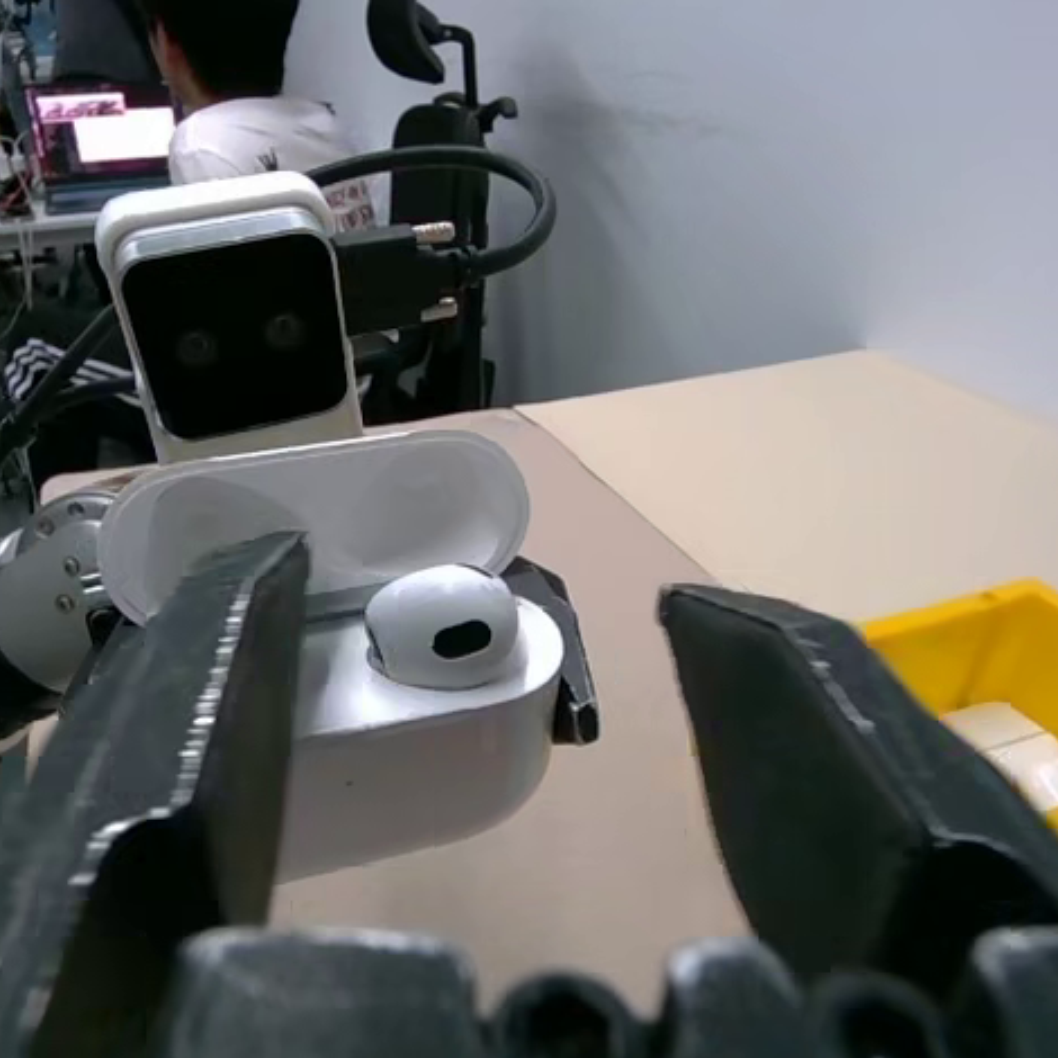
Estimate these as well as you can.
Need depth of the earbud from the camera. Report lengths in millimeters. 112
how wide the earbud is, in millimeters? 19
